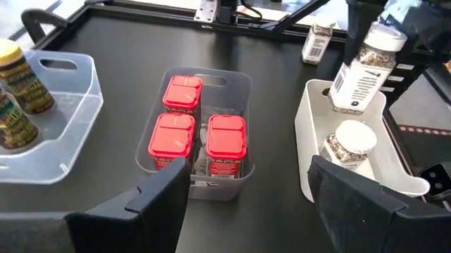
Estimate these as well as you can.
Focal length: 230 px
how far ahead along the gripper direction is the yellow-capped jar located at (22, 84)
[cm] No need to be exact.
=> Still 24 centimetres.
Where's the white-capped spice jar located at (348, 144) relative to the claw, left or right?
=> Easy: right.
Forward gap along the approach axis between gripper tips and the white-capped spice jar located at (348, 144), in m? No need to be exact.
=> About 0.15 metres.
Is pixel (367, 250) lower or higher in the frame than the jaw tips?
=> Pixel (367, 250) is lower in the frame.
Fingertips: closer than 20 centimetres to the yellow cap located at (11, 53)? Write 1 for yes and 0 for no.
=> 0
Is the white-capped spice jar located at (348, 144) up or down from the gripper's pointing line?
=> Move the gripper down.
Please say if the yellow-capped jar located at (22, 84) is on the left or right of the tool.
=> Going by the photo, left.
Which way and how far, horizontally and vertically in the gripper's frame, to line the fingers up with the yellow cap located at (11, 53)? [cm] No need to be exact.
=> Move 30 centimetres left and 5 centimetres up.
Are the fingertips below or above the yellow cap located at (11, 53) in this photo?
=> In the photo, the fingertips are below the yellow cap located at (11, 53).
